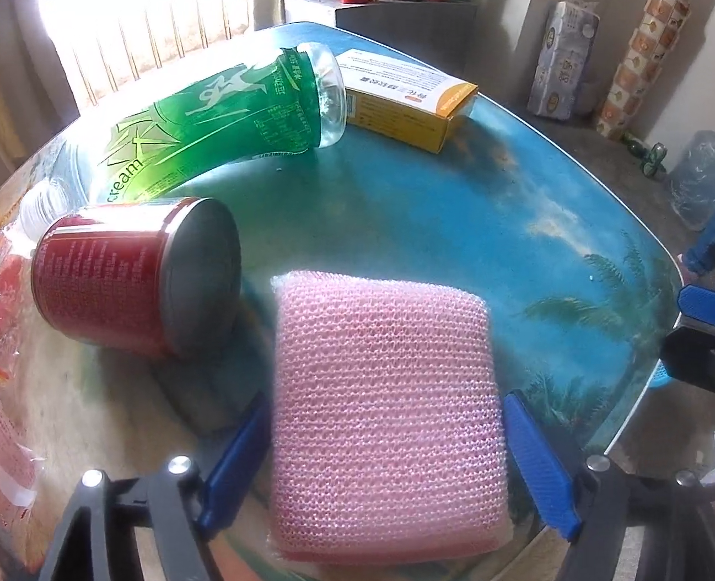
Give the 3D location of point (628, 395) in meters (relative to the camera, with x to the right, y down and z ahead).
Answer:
(0.139, 0.053, 0.128)

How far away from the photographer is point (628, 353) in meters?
0.139

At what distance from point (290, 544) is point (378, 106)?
0.234m

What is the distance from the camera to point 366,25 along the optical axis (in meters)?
0.718

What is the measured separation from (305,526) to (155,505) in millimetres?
49

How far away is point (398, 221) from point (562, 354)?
0.358ft

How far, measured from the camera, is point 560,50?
32.65 inches

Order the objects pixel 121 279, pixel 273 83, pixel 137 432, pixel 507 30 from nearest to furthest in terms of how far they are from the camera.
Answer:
pixel 121 279
pixel 137 432
pixel 273 83
pixel 507 30

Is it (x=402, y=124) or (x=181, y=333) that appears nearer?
(x=181, y=333)

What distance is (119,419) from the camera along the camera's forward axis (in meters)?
0.124

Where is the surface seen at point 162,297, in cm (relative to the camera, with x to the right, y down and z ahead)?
(-6.0, 0.1, 9.2)

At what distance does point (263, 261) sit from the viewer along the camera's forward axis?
0.166m

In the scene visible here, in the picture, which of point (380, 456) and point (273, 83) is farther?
point (273, 83)

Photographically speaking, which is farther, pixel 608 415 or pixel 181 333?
pixel 608 415

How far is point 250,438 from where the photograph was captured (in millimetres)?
89

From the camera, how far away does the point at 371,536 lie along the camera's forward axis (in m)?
0.081

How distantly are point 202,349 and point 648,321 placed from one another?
9.35 inches

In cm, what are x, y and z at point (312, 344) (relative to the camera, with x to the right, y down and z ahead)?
(-1.5, 1.7, 11.0)

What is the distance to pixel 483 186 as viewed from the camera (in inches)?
7.68

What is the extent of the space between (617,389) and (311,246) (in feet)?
0.576

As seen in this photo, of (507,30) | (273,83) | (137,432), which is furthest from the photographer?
(507,30)

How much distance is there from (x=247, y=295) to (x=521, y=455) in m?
0.133

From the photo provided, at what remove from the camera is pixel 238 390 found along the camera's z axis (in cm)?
13.4
